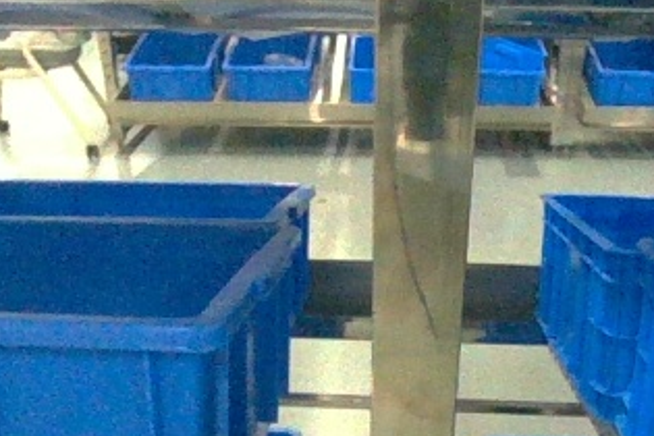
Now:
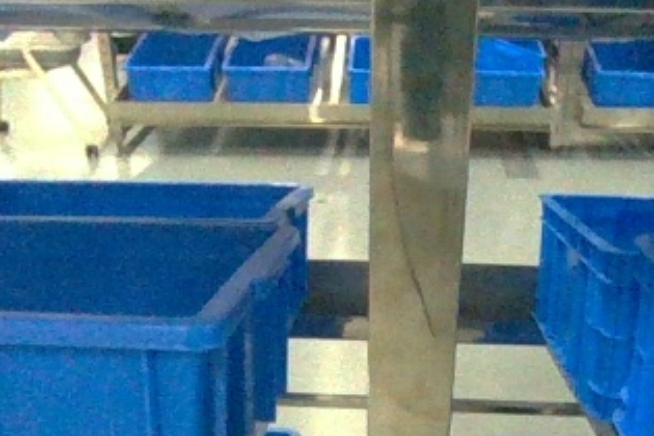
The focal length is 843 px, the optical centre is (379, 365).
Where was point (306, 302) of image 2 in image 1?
[308, 302]
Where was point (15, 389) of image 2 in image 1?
[16, 390]
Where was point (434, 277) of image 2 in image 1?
[438, 277]
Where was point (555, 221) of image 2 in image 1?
[557, 220]
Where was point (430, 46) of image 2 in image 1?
[434, 46]
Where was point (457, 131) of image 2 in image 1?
[461, 131]
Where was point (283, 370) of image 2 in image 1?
[285, 371]
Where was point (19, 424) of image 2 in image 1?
[21, 426]
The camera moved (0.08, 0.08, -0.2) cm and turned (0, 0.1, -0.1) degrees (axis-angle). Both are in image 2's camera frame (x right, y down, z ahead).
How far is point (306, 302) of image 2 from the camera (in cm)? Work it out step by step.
Match in image 1: (308, 302)
Lens distortion: small
Without the rotation = (308, 302) rotated by (0, -0.1, 0.1) degrees = (307, 302)
Disparity in x = 307 - 306 = 1 px, too small to triangulate
Estimated depth: about 116.0 cm
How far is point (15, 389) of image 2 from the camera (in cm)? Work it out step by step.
Match in image 1: (16, 390)
Lens distortion: small
Without the rotation = (16, 390) rotated by (0, -0.1, 0.1) degrees = (14, 389)
Disparity in x = 14 - 15 = -1 px, too small to triangulate
Estimated depth: about 47.4 cm
